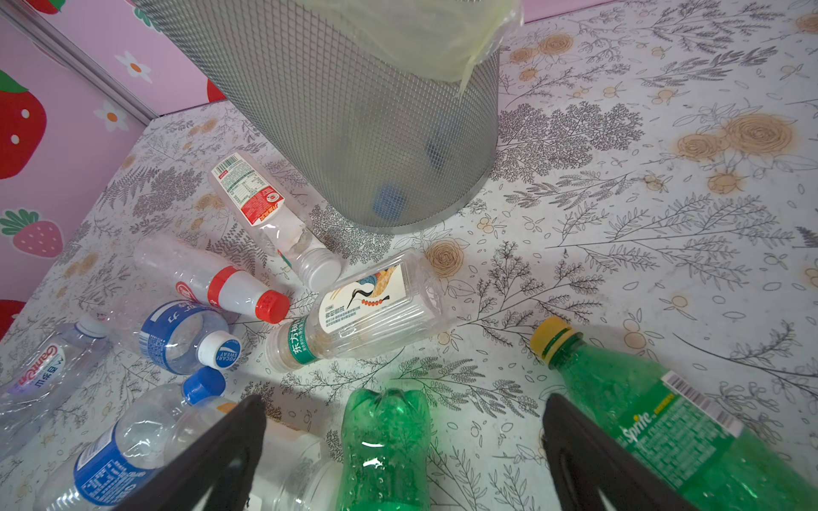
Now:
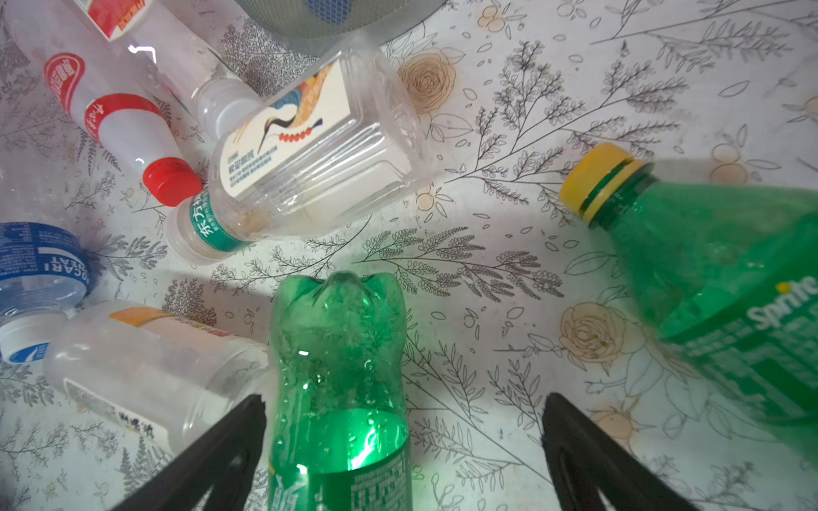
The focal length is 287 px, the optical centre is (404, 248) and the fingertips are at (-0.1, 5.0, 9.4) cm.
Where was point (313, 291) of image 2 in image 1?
[369, 401]
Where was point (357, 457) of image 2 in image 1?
out of view
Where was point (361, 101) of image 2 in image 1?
[412, 288]
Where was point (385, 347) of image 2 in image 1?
[416, 446]
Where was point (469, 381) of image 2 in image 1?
[475, 482]
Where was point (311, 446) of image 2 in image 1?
out of view
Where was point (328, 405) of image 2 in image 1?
[376, 496]
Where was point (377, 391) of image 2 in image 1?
[408, 486]
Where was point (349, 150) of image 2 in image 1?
[404, 315]
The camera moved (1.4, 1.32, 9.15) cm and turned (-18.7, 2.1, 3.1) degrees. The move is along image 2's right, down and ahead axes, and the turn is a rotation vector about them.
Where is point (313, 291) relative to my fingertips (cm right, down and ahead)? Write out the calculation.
In image 1: (369, 401)
Lens distortion: small
Without the rotation = (369, 401) rotated by (18.7, -2.1, -3.1) degrees = (368, 297)
Disparity in x = 368 - 313 = 55 px
Pixels from centre = 368 - 404 = -36 px
Depth = (focal length * move right - pixels from centre * move ahead) / disparity = (287 * 1.4 - (-36) * 9.15) / 55 = (401.8 - (-329.4)) / 55 = 731.2 / 55 = 13.3 cm
Right of the camera = (x - centre x) * depth / focal length = (313 - 404) * 13.3 / 287 = -4.2 cm
Down from the camera = (y - centre y) * depth / focal length = (291 - 248) * 13.3 / 287 = 2.0 cm
From the fingertips = (right, down, depth) - fingertips = (-4.2, 2.0, 13.3) - (-0.1, 5.0, 9.4) = (-4.1, -3.0, 3.9) cm
Between the fingers? no
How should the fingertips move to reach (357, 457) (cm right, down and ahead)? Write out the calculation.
In image 1: out of view, so can't triangulate
Estimated depth ≈ 10.5 cm
Right of the camera ≈ -1.7 cm
Down from the camera ≈ 7.2 cm
From the fingertips = (right, down, depth) - fingertips = (-1.7, 7.2, 10.5) - (-0.1, 5.0, 9.4) = (-1.6, 2.2, 1.1) cm
Between the fingers? no
